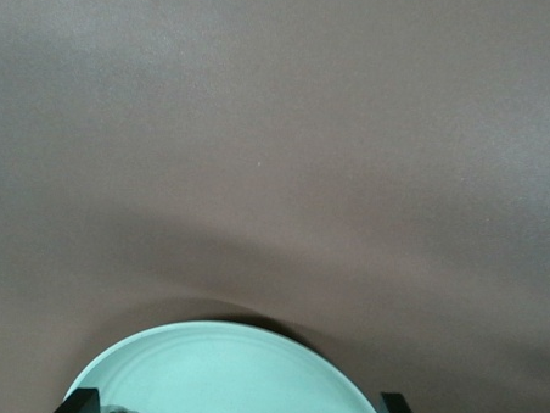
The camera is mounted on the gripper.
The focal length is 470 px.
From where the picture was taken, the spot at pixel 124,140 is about 0.254 meters away.
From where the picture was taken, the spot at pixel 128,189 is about 0.258 meters away.
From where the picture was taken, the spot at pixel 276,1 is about 0.234 meters away.
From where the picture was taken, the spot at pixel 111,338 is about 0.275 meters away.
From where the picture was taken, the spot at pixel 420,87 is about 0.232 meters away.
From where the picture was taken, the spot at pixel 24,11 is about 0.249 meters away.
